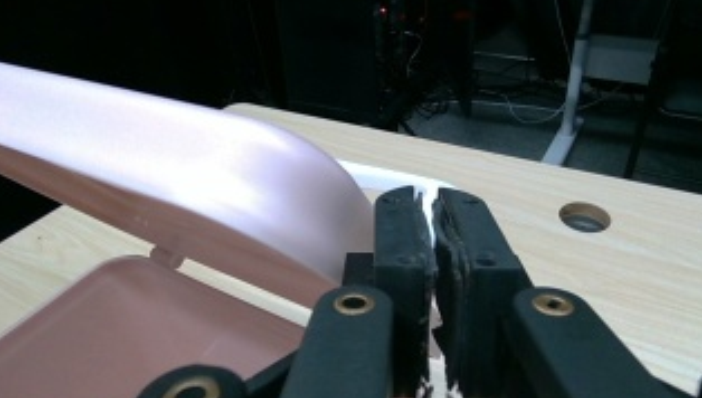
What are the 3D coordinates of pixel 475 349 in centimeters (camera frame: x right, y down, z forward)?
(2.0, 2.5, 7.8)

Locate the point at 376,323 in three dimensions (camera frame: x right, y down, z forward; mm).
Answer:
(4, 17, 67)

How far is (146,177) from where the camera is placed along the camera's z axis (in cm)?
10.3

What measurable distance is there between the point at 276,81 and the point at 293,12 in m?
0.273

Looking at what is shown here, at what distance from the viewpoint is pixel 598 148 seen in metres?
1.653

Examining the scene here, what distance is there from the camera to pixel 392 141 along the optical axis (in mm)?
632

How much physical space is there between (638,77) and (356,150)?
1271 millimetres

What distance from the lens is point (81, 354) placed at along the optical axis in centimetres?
30.7

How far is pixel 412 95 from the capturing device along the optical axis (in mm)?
1943

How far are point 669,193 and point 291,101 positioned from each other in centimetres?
151.7

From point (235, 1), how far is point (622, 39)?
1.215 m

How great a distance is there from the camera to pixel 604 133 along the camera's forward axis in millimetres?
1735

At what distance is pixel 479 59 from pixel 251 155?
7.535 ft

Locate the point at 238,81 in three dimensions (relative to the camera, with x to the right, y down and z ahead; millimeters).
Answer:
(-373, -391, 1640)

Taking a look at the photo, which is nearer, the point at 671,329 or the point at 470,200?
the point at 470,200

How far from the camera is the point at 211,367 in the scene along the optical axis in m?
0.061

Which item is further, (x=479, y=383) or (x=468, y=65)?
(x=468, y=65)

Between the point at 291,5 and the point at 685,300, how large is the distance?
1.516 metres

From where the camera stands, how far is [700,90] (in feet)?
3.521

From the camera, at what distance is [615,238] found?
0.445 metres

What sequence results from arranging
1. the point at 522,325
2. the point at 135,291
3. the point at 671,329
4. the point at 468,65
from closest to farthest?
the point at 522,325 → the point at 135,291 → the point at 671,329 → the point at 468,65

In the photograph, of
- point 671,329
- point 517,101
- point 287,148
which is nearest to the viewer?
point 287,148

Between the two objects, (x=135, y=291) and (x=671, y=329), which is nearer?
(x=135, y=291)
